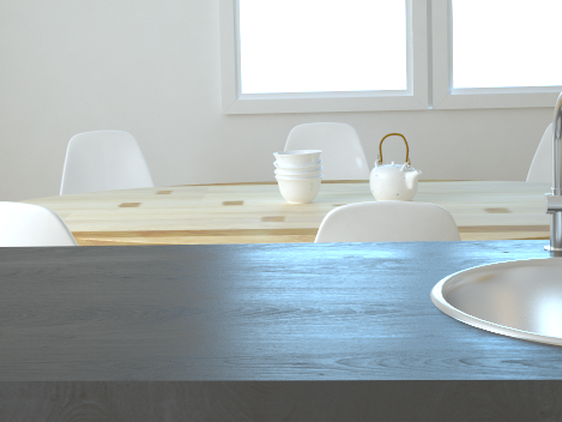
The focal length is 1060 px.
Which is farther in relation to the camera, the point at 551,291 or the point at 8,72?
the point at 8,72

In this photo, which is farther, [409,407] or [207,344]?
[207,344]

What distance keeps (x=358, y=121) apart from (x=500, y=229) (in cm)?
211

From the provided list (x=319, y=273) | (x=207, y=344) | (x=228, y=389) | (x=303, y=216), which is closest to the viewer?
(x=228, y=389)

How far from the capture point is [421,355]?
38.4 inches

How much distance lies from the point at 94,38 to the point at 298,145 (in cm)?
123

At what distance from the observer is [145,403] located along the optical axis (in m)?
0.91

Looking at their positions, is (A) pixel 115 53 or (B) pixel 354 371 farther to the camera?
(A) pixel 115 53

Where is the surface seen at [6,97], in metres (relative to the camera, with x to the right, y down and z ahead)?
(-1.28, -0.53, 4.85)

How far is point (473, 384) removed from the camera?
2.98 ft

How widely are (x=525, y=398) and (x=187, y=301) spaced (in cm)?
41

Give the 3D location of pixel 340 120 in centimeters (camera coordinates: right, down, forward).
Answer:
(27, -41, 486)

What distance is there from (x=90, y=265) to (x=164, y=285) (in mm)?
161

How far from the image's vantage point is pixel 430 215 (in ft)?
7.17

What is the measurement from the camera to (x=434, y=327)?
3.49 feet

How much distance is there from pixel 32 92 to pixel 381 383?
4184 millimetres

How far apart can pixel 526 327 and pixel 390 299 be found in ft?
0.80

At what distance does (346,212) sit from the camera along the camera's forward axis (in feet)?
7.17

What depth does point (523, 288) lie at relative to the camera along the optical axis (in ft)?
4.39

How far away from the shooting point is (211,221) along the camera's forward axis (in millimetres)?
3011

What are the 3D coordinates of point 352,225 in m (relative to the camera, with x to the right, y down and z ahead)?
(0.15, 0.03, 2.19)

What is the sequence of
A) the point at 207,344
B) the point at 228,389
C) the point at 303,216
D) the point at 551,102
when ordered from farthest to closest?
the point at 551,102
the point at 303,216
the point at 207,344
the point at 228,389

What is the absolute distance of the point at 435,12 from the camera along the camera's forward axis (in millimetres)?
4728
